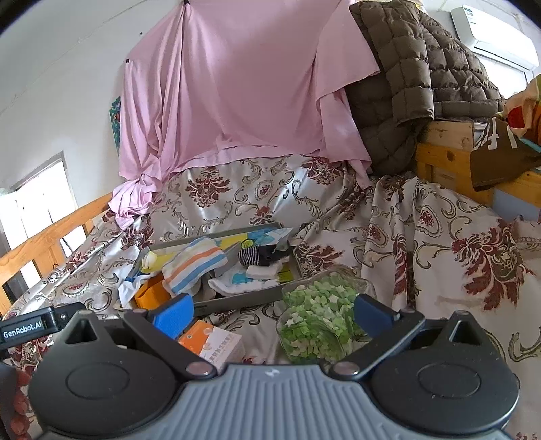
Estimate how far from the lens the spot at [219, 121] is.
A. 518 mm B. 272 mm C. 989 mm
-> C
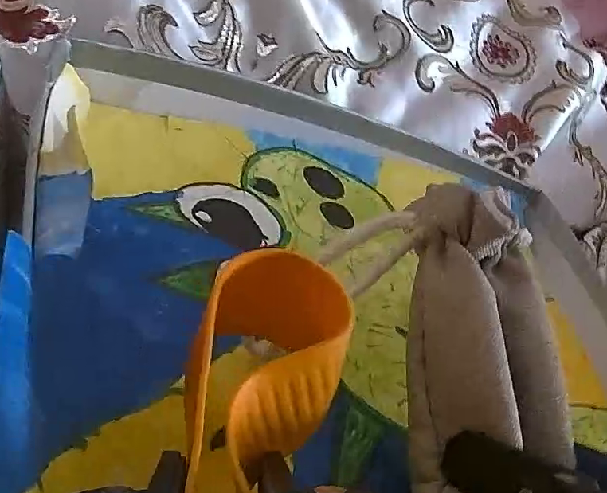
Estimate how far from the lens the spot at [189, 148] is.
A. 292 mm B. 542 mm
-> A
